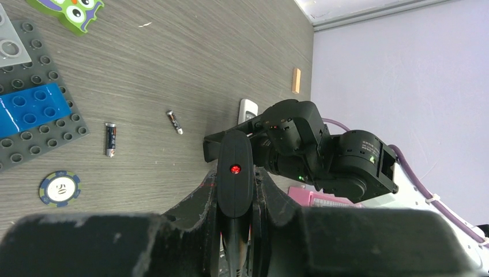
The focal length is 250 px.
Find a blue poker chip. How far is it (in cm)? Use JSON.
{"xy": [60, 190], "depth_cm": 27.3}
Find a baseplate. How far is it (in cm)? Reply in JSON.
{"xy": [22, 146], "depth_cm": 24.2}
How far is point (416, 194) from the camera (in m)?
0.31
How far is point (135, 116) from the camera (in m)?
0.35
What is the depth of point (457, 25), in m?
0.72
